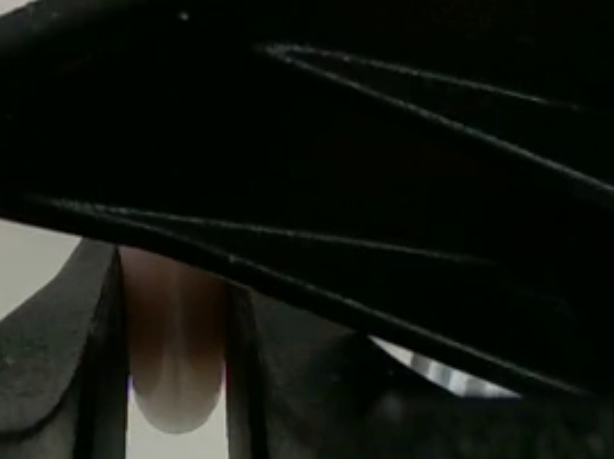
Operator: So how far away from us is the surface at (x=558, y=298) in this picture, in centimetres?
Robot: 9.9
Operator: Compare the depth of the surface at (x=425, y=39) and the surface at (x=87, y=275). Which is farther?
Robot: surface at (x=87, y=275)
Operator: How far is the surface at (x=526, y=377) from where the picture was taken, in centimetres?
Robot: 9.9
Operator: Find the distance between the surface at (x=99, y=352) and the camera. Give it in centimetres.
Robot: 8.8
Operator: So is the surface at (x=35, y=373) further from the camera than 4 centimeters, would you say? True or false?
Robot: True.
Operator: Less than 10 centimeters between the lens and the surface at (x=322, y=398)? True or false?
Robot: True.
